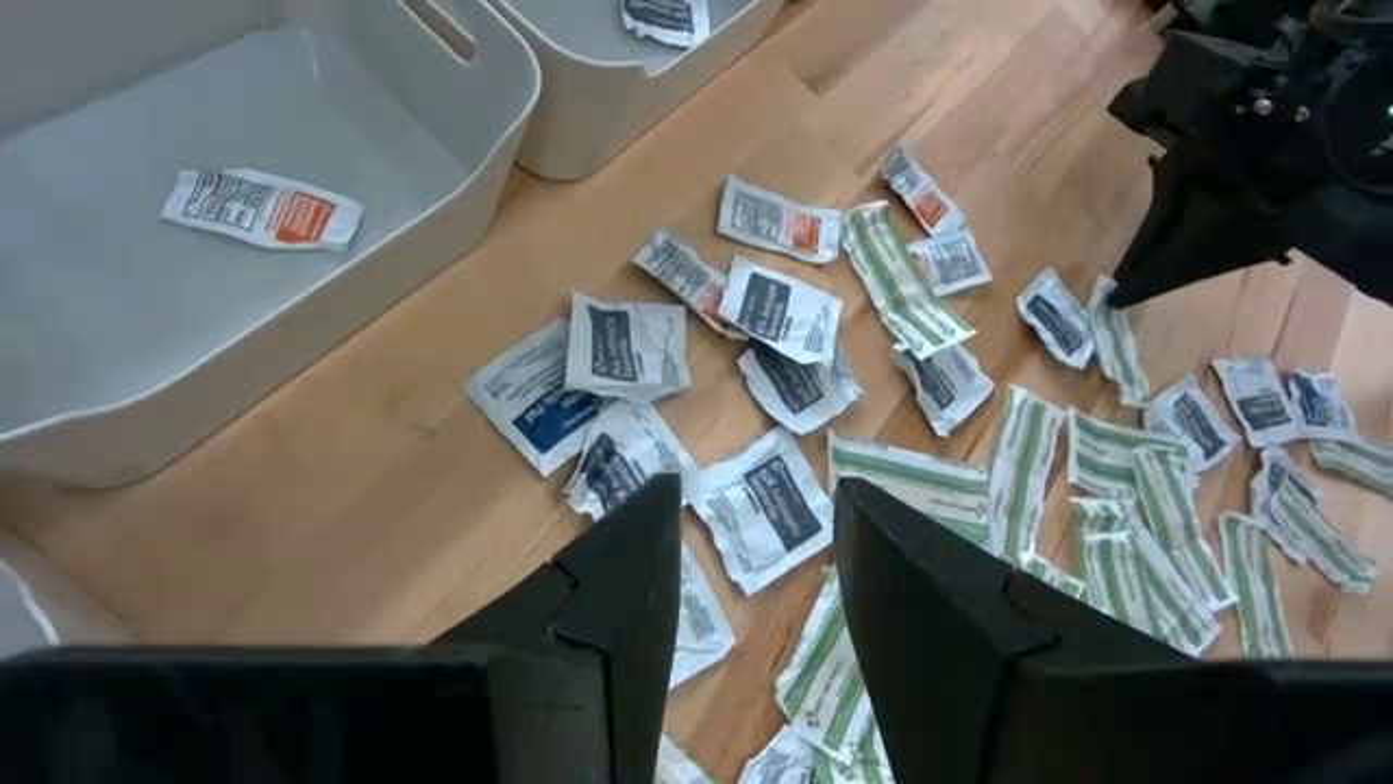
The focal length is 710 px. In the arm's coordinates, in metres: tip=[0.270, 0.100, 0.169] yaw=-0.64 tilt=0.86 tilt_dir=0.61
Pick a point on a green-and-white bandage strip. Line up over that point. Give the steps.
Green-and-white bandage strip: at (926, 327)
Spot straight below the gripper: (570, 645)
Gap right in the image ≈ 0.157 m
Gap up in the image ≈ 0.151 m
Image right, in the arm's axes = (cos(yaw), sin(yaw)) = (cos(-0.64), sin(-0.64)) = (0.802, -0.597)
Image up, in the arm's axes = (-sin(yaw), cos(yaw)) = (0.597, 0.802)
Move = gap right · image right + gap up · image up = 0.157 · (0.802, -0.597) + 0.151 · (0.597, 0.802) = (0.216, 0.027) m
New position = tip + move = (0.270, 0.100) + (0.216, 0.027) = (0.486, 0.127) m
Distance to move = √(0.216² + 0.027²) = 0.218 m
Lined up before moving (within 0.02 m)? 0.218 ≥ 0.02, so no
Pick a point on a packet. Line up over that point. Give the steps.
Packet: at (786, 227)
Spot straight below the gripper: (570, 645)
Gap right in the image ≈ 0.087 m
Gap up in the image ≈ 0.196 m
Image right, in the arm's axes = (cos(yaw), sin(yaw)) = (cos(-0.64), sin(-0.64)) = (0.802, -0.597)
Image up, in the arm's axes = (-sin(yaw), cos(yaw)) = (0.597, 0.802)
Move = gap right · image right + gap up · image up = 0.087 · (0.802, -0.597) + 0.196 · (0.597, 0.802) = (0.187, 0.105) m
New position = tip + move = (0.270, 0.100) + (0.187, 0.105) = (0.457, 0.205) m
Distance to move = √(0.187² + 0.105²) = 0.214 m
Lined up before moving (within 0.02 m)? 0.214 ≥ 0.02, so no
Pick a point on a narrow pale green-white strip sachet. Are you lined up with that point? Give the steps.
Narrow pale green-white strip sachet: at (1028, 432)
Spot straight below the gripper: (570, 645)
Gap right in the image ≈ 0.220 m
Gap up in the image ≈ 0.109 m
Image right, in the arm's axes = (cos(yaw), sin(yaw)) = (cos(-0.64), sin(-0.64)) = (0.802, -0.597)
Image up, in the arm's axes = (-sin(yaw), cos(yaw)) = (0.597, 0.802)
Move = gap right · image right + gap up · image up = 0.220 · (0.802, -0.597) + 0.109 · (0.597, 0.802) = (0.242, -0.044) m
New position = tip + move = (0.270, 0.100) + (0.242, -0.044) = (0.512, 0.056) m
Distance to move = √(0.242² + (-0.044)²) = 0.246 m
Lined up (within 0.02 m)? 0.246 ≥ 0.02, so no
